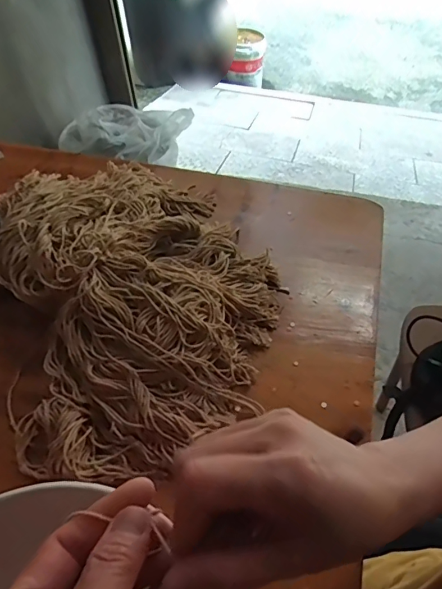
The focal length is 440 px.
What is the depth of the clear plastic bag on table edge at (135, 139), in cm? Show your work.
Opposite edges: (61, 132), (177, 138)
Physical size ~ 32.0 cm
Apparent size = sqrt((177 - 61)**2 + (138 - 132)**2) = 116 px
Distance from the camera = focal length * physical size / apparent size = 440 * 32.0 / 116 = 121.4 cm
